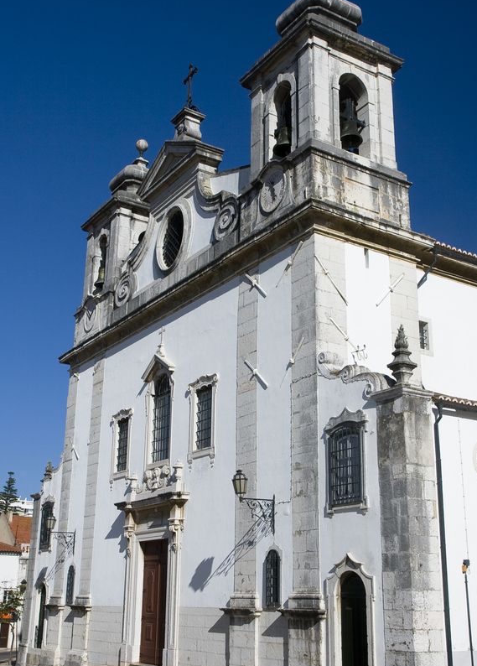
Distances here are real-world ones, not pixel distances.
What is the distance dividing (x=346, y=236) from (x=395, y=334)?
6.65 feet

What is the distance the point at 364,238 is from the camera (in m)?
15.5

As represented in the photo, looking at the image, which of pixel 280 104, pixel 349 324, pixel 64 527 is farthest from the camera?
pixel 64 527

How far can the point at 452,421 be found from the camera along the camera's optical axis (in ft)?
42.4

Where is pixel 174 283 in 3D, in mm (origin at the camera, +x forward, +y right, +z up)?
(19627, -1513, 1183)

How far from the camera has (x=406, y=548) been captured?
1150cm

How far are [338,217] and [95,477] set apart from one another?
1046 cm

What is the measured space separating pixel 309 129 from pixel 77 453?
12.0m

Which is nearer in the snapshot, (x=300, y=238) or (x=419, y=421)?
(x=419, y=421)

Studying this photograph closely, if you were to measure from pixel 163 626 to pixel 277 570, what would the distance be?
179 inches

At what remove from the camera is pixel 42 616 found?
2292cm

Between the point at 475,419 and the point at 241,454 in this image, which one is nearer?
the point at 475,419

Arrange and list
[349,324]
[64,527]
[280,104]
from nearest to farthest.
[349,324]
[280,104]
[64,527]

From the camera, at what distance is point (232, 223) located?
1770 cm

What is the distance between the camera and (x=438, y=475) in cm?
1241

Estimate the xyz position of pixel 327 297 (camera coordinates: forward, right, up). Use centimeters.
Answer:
(1462, 158, 63)

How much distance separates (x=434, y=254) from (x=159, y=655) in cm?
1014

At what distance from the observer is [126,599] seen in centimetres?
1859

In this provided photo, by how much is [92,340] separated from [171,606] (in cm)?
881

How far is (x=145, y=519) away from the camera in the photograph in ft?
61.3

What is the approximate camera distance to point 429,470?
12.0 meters

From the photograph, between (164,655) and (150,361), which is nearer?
(164,655)

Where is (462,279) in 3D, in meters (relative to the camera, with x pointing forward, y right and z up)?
(17.58, 4.78, 1.14)
